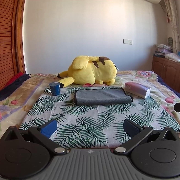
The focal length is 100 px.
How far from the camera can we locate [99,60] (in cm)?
77.0

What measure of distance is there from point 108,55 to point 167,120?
1.52 meters

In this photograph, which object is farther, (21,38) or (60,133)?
(21,38)

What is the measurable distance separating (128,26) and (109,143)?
1.86m

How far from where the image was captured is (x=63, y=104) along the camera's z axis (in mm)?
477

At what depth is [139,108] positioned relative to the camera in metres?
0.44

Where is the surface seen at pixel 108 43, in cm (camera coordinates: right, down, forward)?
(30.8, -79.0, 159.7)

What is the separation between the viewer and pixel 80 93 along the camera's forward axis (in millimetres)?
570

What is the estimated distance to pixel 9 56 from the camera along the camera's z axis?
2.074 feet

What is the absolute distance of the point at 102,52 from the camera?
5.427 ft

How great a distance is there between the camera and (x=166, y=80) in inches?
52.82

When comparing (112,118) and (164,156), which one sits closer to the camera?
(164,156)

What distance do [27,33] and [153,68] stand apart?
245.2cm

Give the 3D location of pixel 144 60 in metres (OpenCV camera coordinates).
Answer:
(1.028, -0.581, 1.710)

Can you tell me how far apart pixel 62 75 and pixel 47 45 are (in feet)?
3.44

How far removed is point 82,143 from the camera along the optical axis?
0.884 ft

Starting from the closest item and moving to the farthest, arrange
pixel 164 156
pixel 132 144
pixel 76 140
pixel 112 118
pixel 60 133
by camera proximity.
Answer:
1. pixel 164 156
2. pixel 132 144
3. pixel 76 140
4. pixel 60 133
5. pixel 112 118
